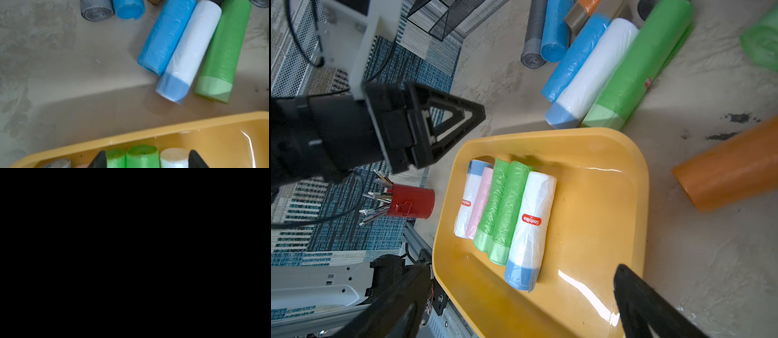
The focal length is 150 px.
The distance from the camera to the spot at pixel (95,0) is 210 mm.
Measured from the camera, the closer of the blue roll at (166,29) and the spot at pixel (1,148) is the blue roll at (166,29).
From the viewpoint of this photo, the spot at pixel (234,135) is 222 mm away.
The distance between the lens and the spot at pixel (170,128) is 163 mm.
